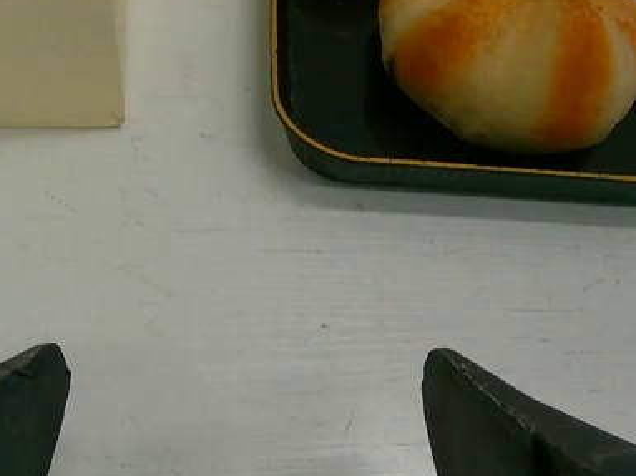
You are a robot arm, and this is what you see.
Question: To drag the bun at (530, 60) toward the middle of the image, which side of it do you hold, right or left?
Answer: left

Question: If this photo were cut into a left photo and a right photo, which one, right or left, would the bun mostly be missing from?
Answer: left

